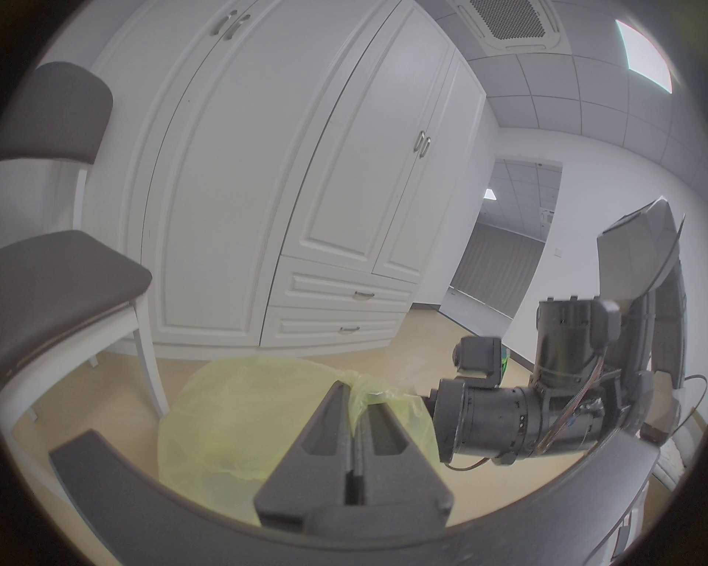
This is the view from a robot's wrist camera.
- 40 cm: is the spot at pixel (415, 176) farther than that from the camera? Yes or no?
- yes
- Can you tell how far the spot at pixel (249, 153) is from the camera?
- 39.9 cm
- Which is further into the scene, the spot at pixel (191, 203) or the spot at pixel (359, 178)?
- the spot at pixel (359, 178)
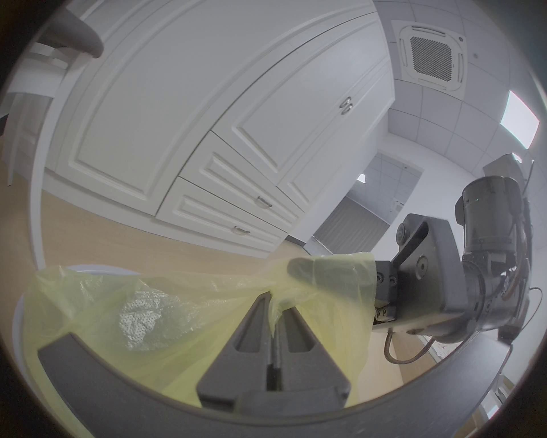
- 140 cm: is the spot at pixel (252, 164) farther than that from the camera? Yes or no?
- no
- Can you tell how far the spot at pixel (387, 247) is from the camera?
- 182.8 cm
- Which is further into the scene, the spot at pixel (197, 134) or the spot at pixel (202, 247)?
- the spot at pixel (202, 247)
